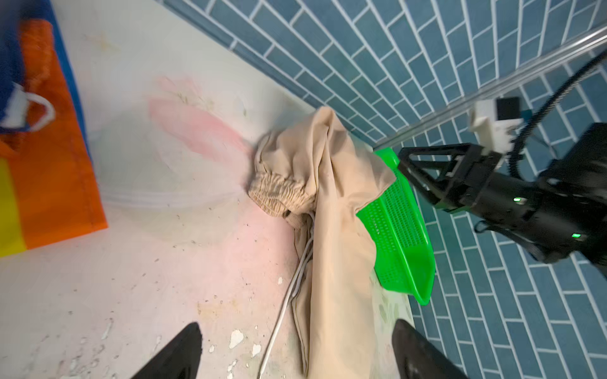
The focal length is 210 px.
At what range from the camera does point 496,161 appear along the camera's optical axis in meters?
0.228

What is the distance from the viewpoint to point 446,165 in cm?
25.4

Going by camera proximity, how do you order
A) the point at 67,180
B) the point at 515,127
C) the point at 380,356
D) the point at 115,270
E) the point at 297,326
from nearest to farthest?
1. the point at 67,180
2. the point at 115,270
3. the point at 515,127
4. the point at 297,326
5. the point at 380,356

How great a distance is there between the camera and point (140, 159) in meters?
0.247

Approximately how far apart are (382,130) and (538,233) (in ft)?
1.971

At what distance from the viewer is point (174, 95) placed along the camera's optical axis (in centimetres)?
29.8

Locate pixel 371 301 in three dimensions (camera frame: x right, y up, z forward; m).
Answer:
(0.146, -0.176, 0.413)

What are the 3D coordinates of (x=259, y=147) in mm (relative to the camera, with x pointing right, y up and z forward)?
(-67, 94, 380)

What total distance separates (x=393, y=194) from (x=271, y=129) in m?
0.467

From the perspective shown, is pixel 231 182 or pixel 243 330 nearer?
pixel 243 330

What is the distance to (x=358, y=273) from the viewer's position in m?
0.398

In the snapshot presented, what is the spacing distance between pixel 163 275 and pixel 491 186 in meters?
0.380

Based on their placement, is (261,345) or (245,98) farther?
(245,98)

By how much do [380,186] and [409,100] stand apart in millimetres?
386

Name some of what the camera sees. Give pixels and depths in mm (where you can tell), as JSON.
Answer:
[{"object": "perforated green basket", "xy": [400, 236]}, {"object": "beige shorts", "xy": [342, 249], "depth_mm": 362}]

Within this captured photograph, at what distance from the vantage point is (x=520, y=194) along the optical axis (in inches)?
9.12

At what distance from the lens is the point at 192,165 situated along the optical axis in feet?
0.954

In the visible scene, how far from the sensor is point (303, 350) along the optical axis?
331 mm
